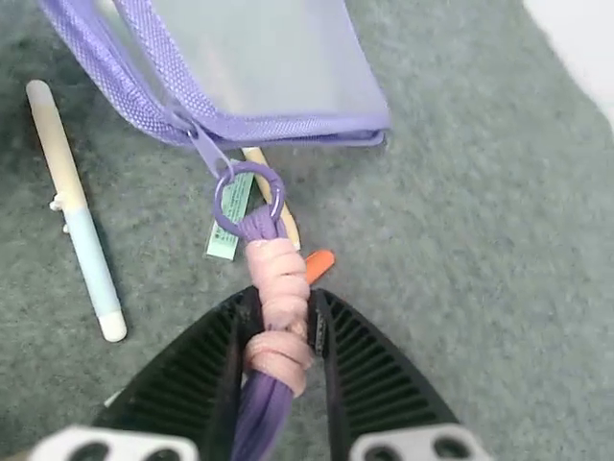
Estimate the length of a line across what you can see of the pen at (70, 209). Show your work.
Actual size ≈ 14.3 cm
Opposite edges: (29, 82), (113, 342)
Apparent size = sqrt((113 - 29)^2 + (342 - 82)^2) = 273 px
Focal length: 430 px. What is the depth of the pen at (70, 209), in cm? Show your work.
Distance from the camera = focal length * actual size / apparent size = 430 * 14.3 / 273 = 22.5 cm
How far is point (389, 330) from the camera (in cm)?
29.8
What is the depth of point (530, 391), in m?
0.339
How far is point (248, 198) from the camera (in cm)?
27.2
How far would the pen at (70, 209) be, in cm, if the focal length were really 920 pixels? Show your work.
Distance from the camera = focal length * actual size / apparent size = 920 * 14.3 / 273 = 48.2 cm
